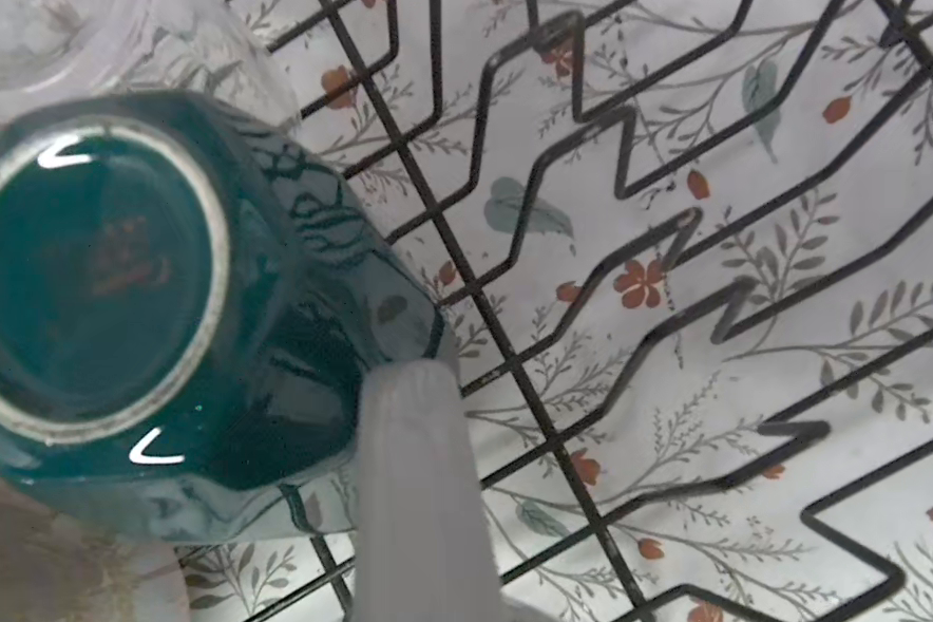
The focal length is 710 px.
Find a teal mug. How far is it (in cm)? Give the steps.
Position in the image: (172, 293)
Edge pixels: (64, 512), (290, 141)
Size in pixels = sqrt((290 - 64)**2 + (512 - 141)**2) = 434 px
Real size ~ 6.8 cm
Depth = focal length * real size / size in pixels = 710 * 6.8 / 434 = 11.1 cm
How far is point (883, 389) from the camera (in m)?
0.222
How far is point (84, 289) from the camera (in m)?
0.108
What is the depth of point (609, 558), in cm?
22.6
